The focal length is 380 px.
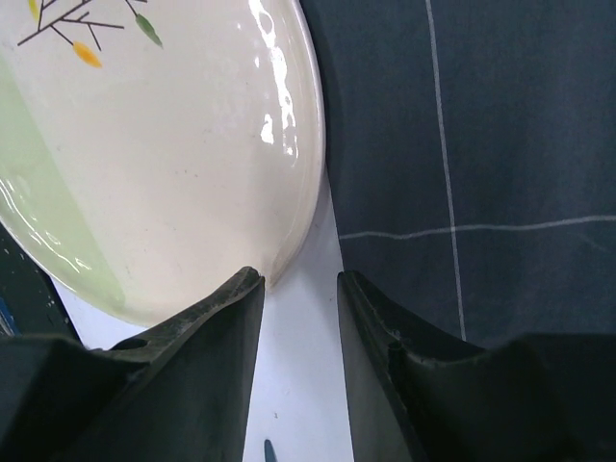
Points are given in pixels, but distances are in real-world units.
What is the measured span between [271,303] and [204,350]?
0.11 metres

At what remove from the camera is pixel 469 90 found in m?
0.12

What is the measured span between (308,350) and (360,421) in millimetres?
93

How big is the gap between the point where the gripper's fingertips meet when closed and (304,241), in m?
0.02

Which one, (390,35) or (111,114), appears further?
(111,114)

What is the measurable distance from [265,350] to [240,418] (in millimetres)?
97

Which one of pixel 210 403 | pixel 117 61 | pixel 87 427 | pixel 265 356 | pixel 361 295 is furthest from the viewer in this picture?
pixel 265 356

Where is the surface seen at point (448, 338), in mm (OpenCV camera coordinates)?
(30, 23, 78)

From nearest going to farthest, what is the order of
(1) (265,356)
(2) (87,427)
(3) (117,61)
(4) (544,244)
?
(2) (87,427), (4) (544,244), (3) (117,61), (1) (265,356)

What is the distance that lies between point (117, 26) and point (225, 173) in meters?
0.07

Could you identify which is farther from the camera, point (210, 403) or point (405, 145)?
point (405, 145)

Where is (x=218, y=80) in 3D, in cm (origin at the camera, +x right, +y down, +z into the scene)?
(-3.3, -5.6, 14.4)

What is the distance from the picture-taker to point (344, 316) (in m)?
0.13

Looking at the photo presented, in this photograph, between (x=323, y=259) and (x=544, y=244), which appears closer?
(x=544, y=244)

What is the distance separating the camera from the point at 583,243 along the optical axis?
0.12 meters

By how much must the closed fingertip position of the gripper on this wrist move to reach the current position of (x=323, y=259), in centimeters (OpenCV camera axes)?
(1.0, -0.5, 1.5)

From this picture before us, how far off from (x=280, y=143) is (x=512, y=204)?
0.09 m

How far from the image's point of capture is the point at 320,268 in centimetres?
16.7

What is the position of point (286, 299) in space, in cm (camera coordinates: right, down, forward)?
(-0.9, 3.4, 18.0)

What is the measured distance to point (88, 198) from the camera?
0.641ft

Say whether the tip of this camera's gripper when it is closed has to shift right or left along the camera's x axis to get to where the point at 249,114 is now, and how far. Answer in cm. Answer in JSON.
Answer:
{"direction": "left", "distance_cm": 1.9}

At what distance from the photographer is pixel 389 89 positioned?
0.419 feet

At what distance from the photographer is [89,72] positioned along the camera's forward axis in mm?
164

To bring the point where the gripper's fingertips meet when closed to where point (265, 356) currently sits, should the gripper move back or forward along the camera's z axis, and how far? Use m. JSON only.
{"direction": "forward", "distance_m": 0.052}

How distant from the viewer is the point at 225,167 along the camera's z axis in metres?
0.16

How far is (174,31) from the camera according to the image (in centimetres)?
14.2

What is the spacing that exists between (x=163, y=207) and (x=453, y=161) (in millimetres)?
130
